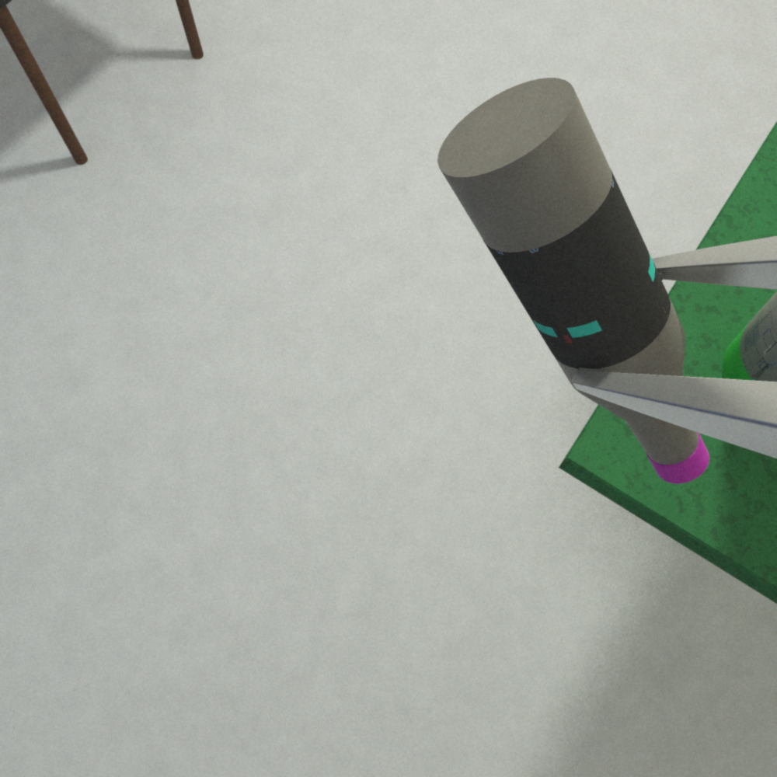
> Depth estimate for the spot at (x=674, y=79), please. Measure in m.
1.93 meters.
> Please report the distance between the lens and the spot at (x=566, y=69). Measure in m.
Roughly 1.94 meters from the viewpoint.
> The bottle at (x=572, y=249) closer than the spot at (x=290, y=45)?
Yep
